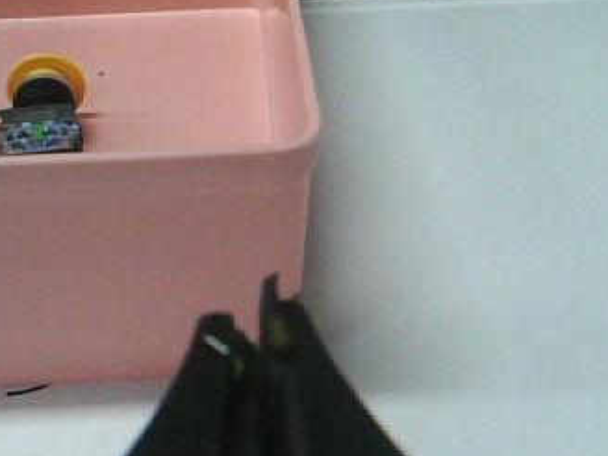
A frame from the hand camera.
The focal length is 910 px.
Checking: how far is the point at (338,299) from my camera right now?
36.1 centimetres
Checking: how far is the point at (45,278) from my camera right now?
28.9 centimetres
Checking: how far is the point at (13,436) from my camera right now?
30.9 centimetres
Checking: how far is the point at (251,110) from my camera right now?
46.7 centimetres
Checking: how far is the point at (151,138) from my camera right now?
44.8 centimetres
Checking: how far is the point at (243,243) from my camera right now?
28.5 centimetres
